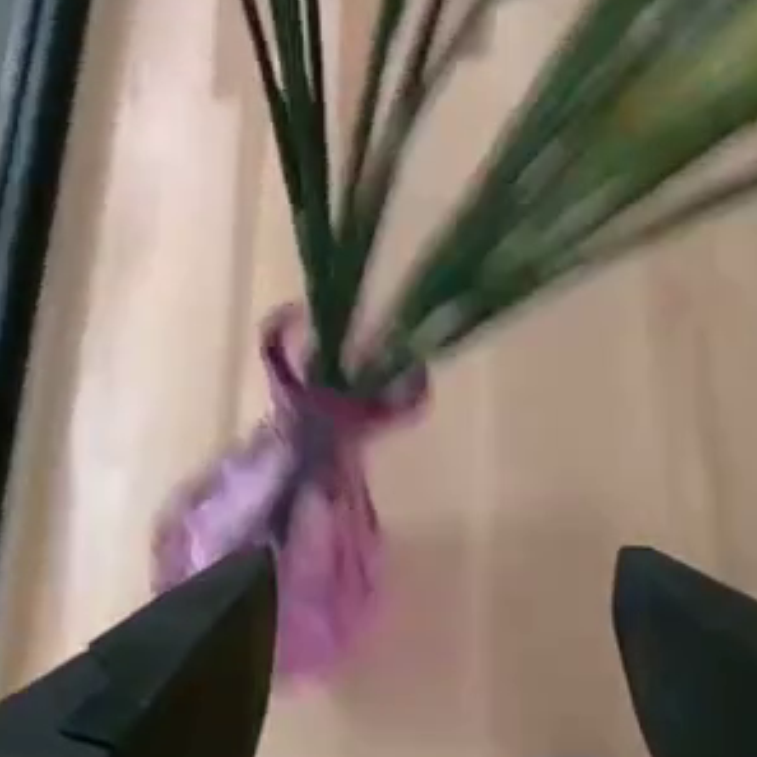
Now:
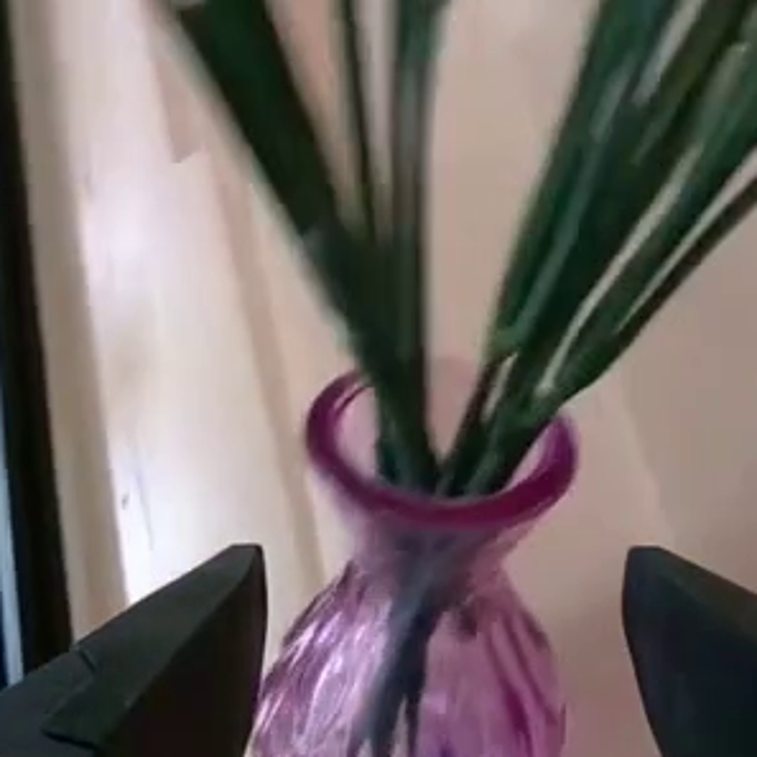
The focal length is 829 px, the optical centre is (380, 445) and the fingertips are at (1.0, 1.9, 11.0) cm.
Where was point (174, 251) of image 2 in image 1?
[189, 172]
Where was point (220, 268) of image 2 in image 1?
[222, 204]
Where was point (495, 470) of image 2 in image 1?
[379, 379]
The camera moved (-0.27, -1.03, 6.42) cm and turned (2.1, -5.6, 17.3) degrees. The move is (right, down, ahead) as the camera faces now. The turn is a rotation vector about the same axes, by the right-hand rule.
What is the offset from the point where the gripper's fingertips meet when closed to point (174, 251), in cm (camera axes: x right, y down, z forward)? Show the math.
In image 1: (189, 172)
Lens distortion: small
Corrected for the turn = (189, 172) rotated by (-2.1, 5.6, -17.3) degrees = (208, 265)
Disparity in x = 208 - 174 = 34 px
Pixels from centre = 208 - 380 = -172 px
Depth = (focal length × move right - pixels from centre × move ahead) / disparity = (829 × (-0.27) - (-172) × 6.42) / 34 = (-223.83 - (-1104.24)) / 34 = 880.41 / 34 = 25.9 cm
Right of the camera = (x - centre x) × depth / focal length = (174 - 380) × 25.9 / 829 = -6.4 cm
Down from the camera = (y - centre y) × depth / focal length = (251 - 445) × 25.9 / 829 = -6.1 cm
Offset = (right, down, depth) - fingertips = (-6.4, -6.1, 25.9) - (1.0, 1.9, 11.0) = (-7.4, -8.0, 14.9) cm
Would the fingertips close on that exact spot? no
